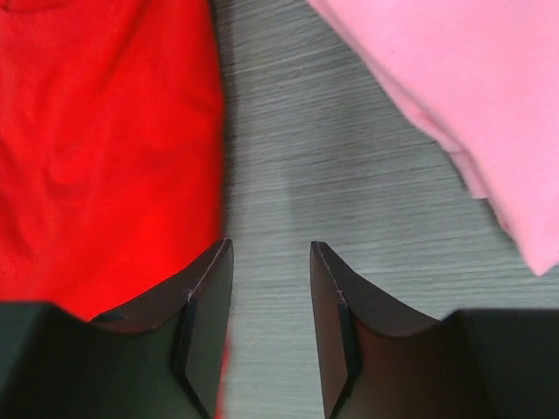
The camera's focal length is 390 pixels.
From where this photo was taken, how far away is the point at (545, 74)? Tell me briefly.
=> Depth: 167 mm.
At what distance from the camera does the red t-shirt near (86, 142) appear? Tell me briefly.
=> Roughly 242 mm.
How far into the scene is the point at (173, 245), counting from the camera? Tell me briefly.
=> Roughly 235 mm.
